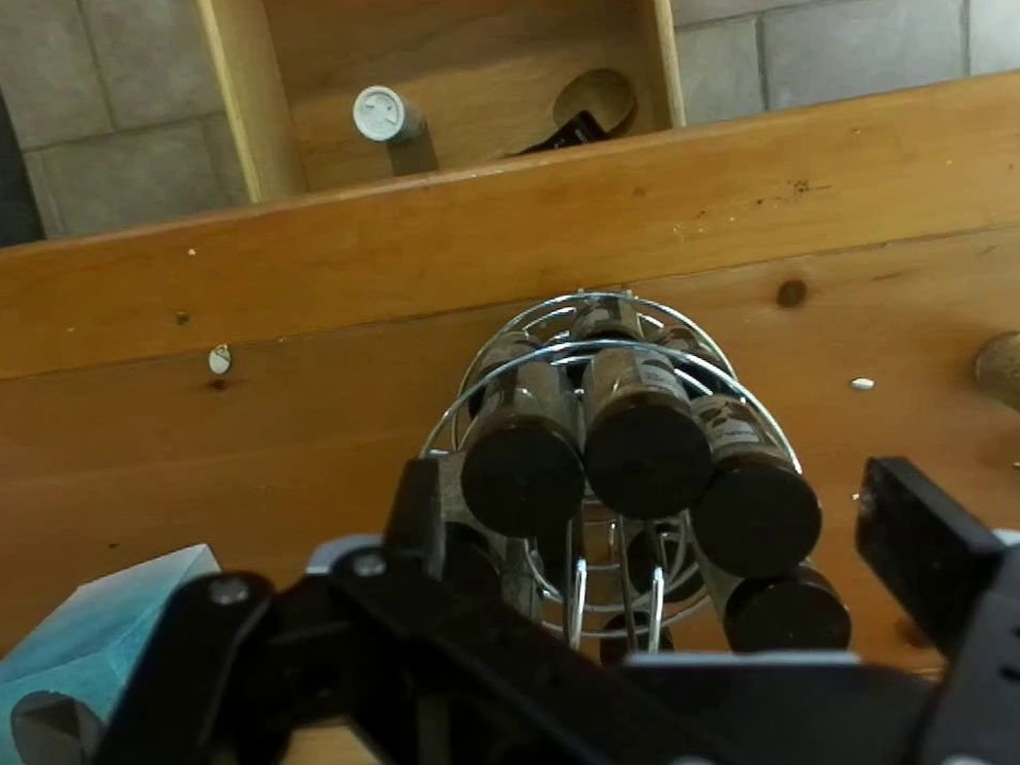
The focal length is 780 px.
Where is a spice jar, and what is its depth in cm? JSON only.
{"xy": [755, 508], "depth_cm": 26.6}
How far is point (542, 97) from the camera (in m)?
0.685
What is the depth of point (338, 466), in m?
0.537
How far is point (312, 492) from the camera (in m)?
0.545
